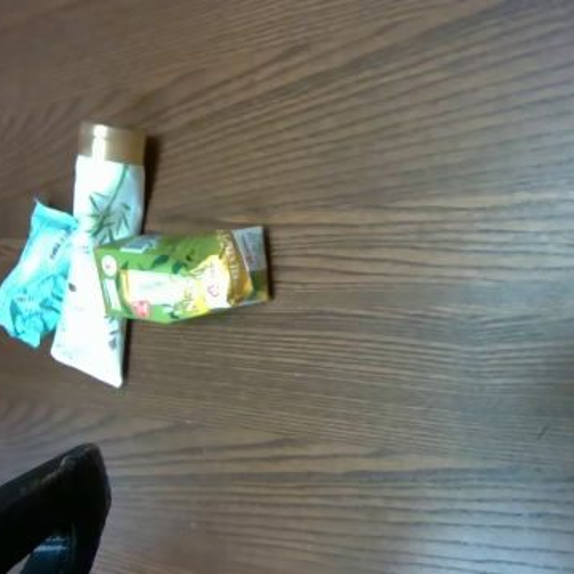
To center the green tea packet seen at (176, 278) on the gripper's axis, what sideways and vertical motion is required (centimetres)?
Left by 12.5 centimetres, down by 7.3 centimetres

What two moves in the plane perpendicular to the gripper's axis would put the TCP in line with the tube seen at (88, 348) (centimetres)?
Left by 22.7 centimetres, down by 15.9 centimetres

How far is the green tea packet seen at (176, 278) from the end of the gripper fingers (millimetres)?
Approximately 292 millimetres

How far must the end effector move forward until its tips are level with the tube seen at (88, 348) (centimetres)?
Approximately 30.1 centimetres

